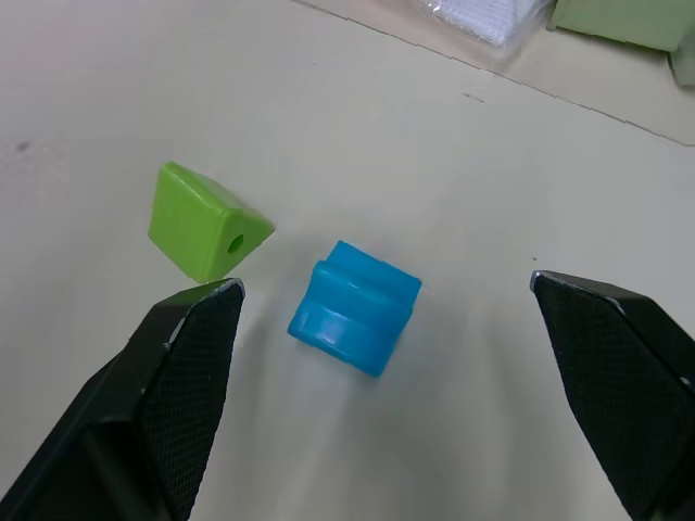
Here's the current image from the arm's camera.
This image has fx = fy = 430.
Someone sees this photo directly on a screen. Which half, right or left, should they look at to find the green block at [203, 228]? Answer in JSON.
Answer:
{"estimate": "left"}
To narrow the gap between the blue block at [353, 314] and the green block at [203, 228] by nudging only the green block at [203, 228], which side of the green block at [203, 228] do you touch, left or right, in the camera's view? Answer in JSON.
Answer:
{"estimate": "left"}
